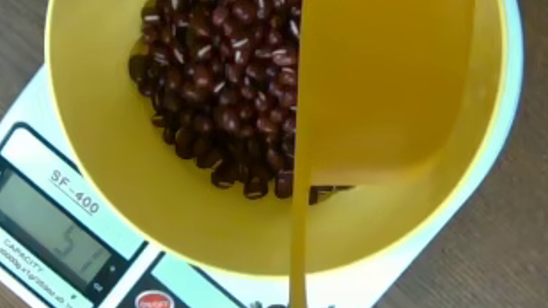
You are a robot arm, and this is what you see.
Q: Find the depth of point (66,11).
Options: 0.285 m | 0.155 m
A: 0.155 m
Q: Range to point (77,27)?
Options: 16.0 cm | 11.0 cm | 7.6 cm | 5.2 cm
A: 16.0 cm
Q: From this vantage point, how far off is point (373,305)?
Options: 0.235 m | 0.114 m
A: 0.235 m
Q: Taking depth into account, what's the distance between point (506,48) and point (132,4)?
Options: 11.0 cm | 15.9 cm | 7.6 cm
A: 11.0 cm
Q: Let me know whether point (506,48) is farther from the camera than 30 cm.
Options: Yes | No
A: No
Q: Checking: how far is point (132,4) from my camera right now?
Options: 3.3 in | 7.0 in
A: 7.0 in
